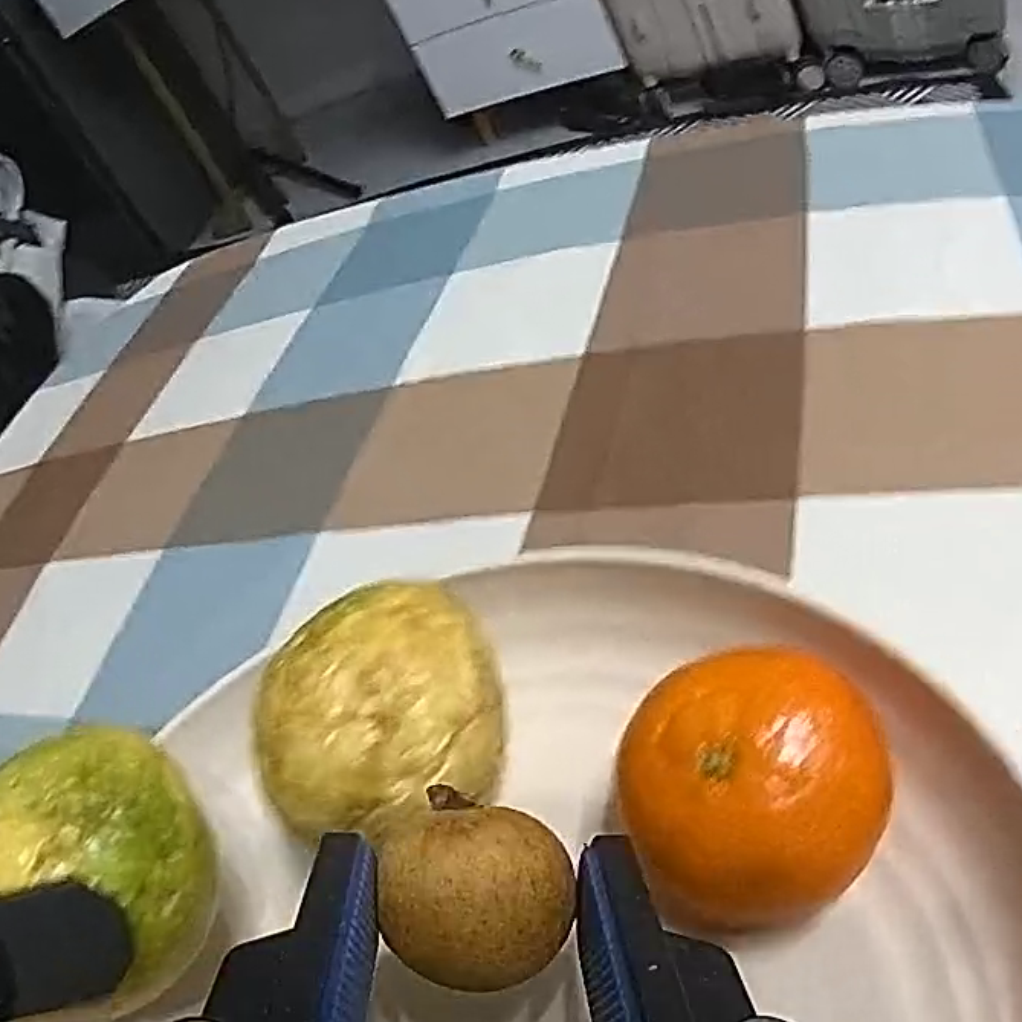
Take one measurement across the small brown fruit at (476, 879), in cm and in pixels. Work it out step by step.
Physical size ~ 2.6 cm
Edge pixels: (441, 984), (501, 808)
Size in pixels = sqrt((501 - 441)**2 + (984 - 808)**2) = 186 px
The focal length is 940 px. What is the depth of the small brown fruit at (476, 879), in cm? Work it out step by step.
Distance = focal length * physical size / size in pixels = 940 * 2.6 / 186 = 13.1 cm
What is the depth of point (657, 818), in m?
0.136
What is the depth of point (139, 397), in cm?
40.4
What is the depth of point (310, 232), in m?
0.441
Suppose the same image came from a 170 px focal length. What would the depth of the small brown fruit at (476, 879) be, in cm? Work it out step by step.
Distance = focal length * physical size / size in pixels = 170 * 2.6 / 186 = 2.4 cm
